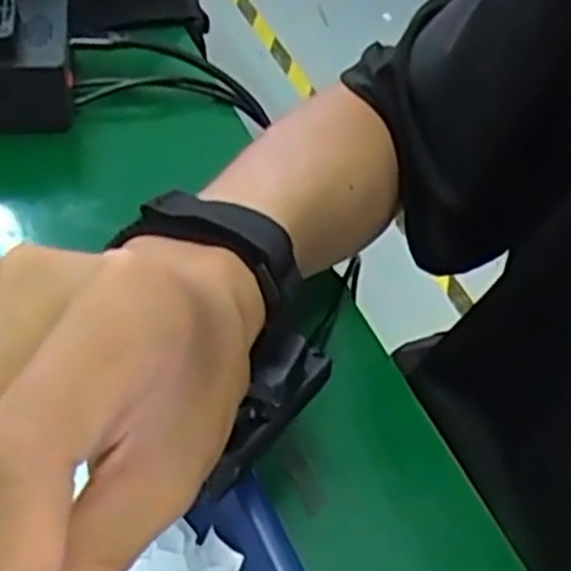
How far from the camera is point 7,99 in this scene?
16.21 inches

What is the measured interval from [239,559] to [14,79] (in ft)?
0.85

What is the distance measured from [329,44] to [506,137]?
151.9 cm

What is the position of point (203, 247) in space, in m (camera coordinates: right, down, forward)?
(-0.025, -0.011, 0.248)

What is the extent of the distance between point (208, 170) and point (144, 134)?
49mm

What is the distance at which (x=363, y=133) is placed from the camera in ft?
1.21

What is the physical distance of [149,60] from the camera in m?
0.46

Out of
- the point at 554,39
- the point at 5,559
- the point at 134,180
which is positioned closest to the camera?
the point at 5,559

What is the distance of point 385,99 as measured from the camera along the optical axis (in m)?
0.38

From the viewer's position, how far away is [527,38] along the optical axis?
30.0cm

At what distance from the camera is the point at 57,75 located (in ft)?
1.33

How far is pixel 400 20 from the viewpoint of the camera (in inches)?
73.62

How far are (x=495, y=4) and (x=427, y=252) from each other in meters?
0.13

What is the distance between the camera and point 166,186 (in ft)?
1.66

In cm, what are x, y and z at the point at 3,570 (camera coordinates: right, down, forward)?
(-4.8, 4.8, 13.3)

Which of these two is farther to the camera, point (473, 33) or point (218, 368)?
point (473, 33)

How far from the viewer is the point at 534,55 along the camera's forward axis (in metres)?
0.30

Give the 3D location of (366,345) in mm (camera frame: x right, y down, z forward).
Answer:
(35, 27, 374)

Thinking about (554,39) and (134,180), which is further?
(134,180)

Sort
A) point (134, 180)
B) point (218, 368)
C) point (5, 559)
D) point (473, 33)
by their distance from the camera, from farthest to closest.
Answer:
point (134, 180) → point (473, 33) → point (218, 368) → point (5, 559)
